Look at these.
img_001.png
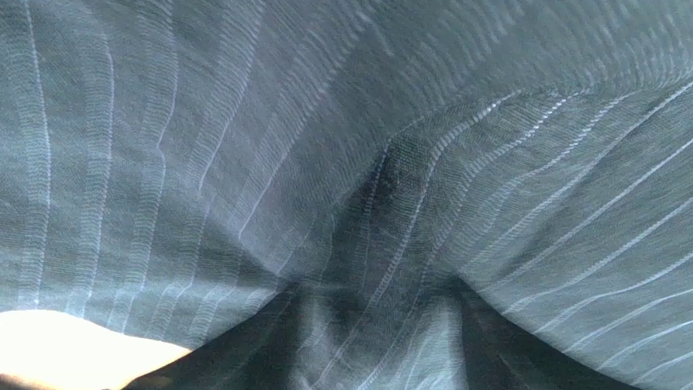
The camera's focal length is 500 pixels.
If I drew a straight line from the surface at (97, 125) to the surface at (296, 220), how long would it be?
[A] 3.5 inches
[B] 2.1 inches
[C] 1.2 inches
B
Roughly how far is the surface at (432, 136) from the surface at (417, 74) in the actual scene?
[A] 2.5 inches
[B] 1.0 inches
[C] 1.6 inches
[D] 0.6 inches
D
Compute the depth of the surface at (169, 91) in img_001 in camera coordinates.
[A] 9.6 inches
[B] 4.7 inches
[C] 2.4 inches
B
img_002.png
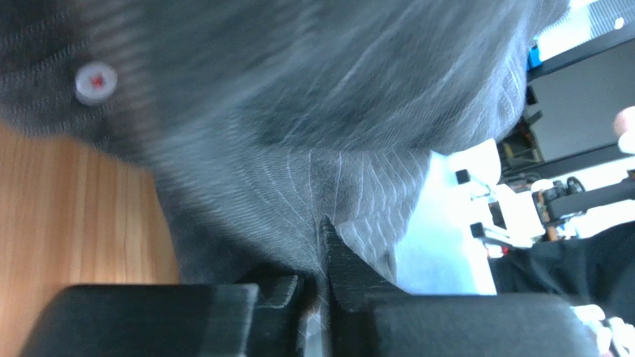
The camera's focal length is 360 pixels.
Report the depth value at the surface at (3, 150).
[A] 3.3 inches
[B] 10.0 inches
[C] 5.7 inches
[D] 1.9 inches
C
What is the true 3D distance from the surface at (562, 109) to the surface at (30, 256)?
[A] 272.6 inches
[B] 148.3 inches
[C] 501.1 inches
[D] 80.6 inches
B
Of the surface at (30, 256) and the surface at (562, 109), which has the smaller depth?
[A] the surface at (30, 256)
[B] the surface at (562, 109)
A
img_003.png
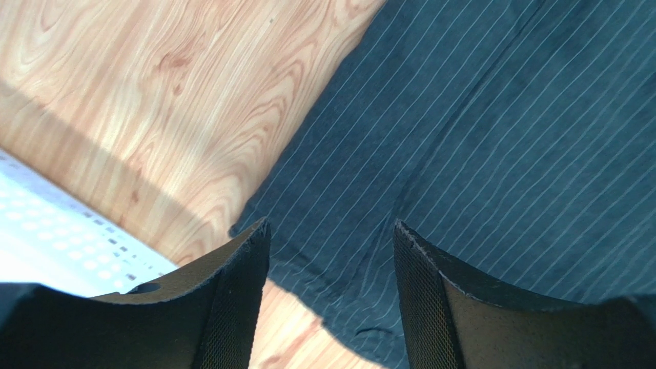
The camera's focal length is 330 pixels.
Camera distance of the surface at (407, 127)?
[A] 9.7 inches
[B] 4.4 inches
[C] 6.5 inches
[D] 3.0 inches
A
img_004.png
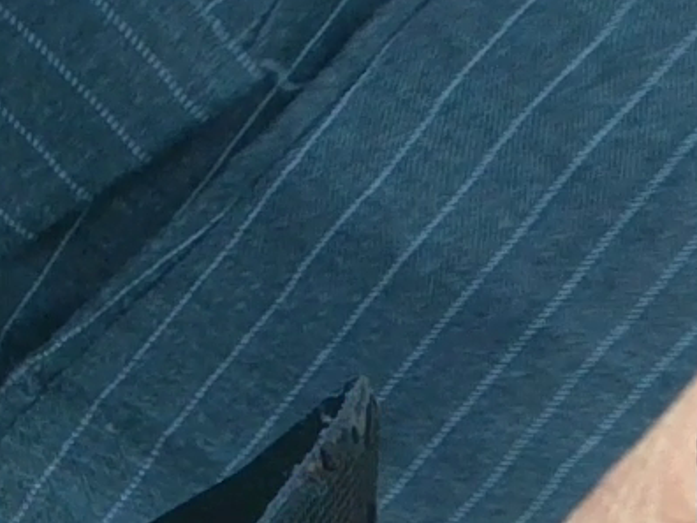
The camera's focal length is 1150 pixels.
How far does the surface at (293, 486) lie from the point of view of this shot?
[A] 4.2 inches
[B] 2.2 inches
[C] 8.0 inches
A
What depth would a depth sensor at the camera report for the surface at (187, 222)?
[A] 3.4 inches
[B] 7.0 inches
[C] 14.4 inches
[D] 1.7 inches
B
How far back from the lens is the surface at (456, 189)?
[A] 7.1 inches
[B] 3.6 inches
A
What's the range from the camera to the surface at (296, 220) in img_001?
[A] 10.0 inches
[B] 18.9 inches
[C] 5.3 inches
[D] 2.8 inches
C
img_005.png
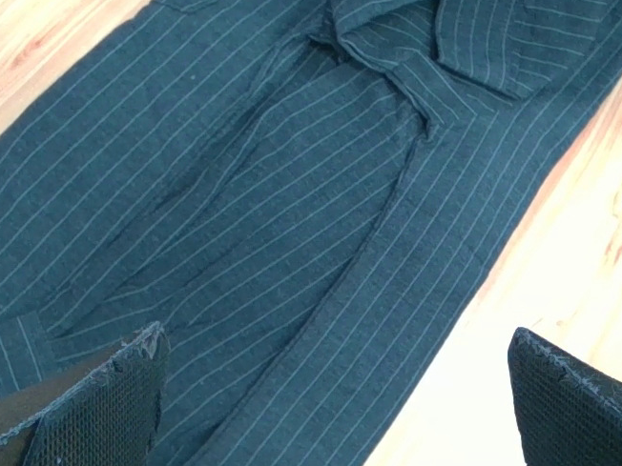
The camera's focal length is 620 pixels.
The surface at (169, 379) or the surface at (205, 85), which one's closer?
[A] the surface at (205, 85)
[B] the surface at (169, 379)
B
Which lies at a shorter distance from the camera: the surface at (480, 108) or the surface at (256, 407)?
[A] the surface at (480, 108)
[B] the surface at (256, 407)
B
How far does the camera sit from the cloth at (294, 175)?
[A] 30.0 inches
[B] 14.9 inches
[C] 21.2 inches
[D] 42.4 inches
B
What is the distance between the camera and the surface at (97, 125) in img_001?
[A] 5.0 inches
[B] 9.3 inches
A
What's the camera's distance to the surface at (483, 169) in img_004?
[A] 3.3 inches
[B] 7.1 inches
B
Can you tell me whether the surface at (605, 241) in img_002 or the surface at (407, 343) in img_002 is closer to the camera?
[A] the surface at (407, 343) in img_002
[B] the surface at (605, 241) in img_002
A
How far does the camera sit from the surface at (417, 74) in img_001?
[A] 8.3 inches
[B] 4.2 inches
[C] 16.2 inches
B
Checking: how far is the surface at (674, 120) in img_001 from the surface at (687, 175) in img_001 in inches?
0.7 inches
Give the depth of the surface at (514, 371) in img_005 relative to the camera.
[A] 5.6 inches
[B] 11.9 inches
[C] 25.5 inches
A
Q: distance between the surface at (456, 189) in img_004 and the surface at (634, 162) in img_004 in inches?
1.1 inches
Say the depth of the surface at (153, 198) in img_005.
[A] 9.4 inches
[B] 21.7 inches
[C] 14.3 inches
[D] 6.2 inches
C
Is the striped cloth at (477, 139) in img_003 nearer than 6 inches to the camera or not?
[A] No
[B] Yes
A
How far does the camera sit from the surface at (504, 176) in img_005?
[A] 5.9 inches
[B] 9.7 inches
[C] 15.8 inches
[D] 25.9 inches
C
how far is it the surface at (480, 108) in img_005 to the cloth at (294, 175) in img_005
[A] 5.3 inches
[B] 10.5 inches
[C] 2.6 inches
A
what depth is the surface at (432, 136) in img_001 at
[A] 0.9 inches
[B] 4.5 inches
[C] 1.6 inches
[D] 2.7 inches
B
